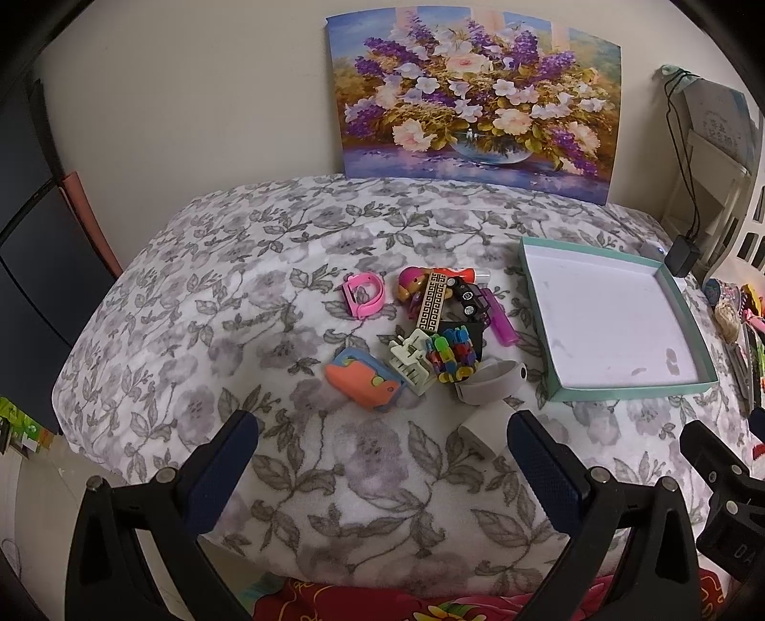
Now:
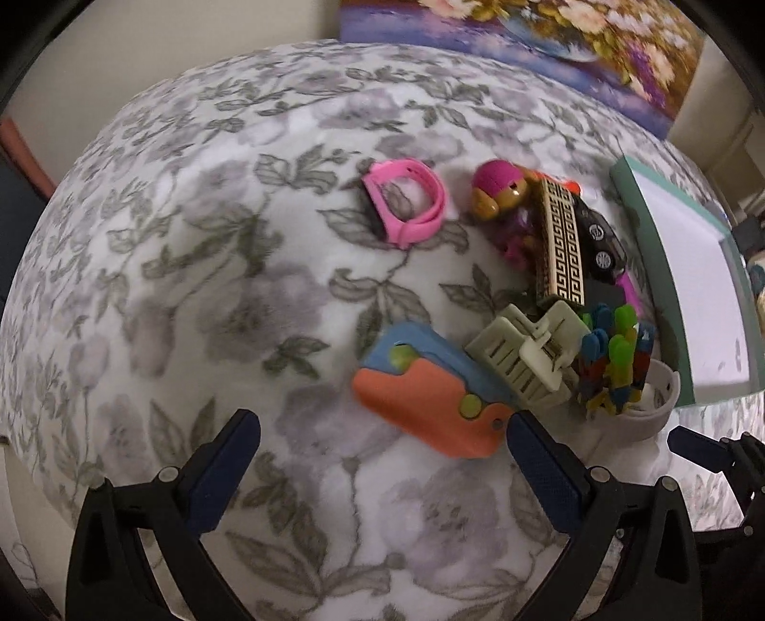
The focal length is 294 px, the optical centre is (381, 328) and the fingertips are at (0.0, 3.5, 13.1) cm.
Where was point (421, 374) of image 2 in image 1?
[355, 367]
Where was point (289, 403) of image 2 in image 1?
[297, 387]
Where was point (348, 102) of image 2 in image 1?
[342, 236]
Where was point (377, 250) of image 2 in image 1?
[348, 320]
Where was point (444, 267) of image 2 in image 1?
[380, 327]
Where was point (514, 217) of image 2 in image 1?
[414, 296]
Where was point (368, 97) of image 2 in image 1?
[354, 232]
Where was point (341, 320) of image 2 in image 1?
[327, 351]
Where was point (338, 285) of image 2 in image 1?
[327, 336]
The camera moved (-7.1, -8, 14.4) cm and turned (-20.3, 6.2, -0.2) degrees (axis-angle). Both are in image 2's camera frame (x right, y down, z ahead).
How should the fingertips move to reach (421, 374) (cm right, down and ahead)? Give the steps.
Same point in image 1: (355, 367)
Lens distortion: small
Without the rotation = (355, 367) rotated by (20.3, -6.2, 0.2) degrees = (322, 261)
Disparity in y = 261 - 374 = -113 px
Pixels from centre = 261 - 328 = -67 px
Depth = (focal length · move down - pixels from centre · move ahead) / disparity = (294 · (-8) - (-67) · 14.4) / (-113) = (-2352 - (-964.8)) / (-113) = -1387.2 / (-113) = 12.3 cm
Right of the camera = (x - centre x) · depth / focal length = (421 - 381) · 12.3 / 294 = 1.7 cm
Down from the camera = (y - centre y) · depth / focal length = (374 - 328) · 12.3 / 294 = 1.9 cm
From the fingertips = (right, down, depth) - fingertips = (1.7, 1.9, 12.3) - (0.0, 3.5, 13.1) = (1.7, -1.6, -0.8) cm
Between the fingers? maybe
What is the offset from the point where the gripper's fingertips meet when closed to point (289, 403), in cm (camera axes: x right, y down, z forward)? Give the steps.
Same point in image 1: (297, 387)
Lens distortion: small
Without the rotation = (297, 387) rotated by (20.3, -6.2, 0.2) degrees = (262, 281)
Disparity in y = 281 - 403 = -122 px
Pixels from centre = 281 - 328 = -47 px
Depth = (focal length · move down - pixels from centre · move ahead) / disparity = (294 · (-8) - (-47) · 14.4) / (-122) = (-2352 - (-676.8)) / (-122) = -1675.2 / (-122) = 13.7 cm
Right of the camera ≈ -4.5 cm
Down from the camera ≈ 3.7 cm
From the fingertips = (right, down, depth) - fingertips = (-4.5, 3.7, 13.7) - (0.0, 3.5, 13.1) = (-4.5, 0.2, 0.6) cm
Between the fingers? maybe
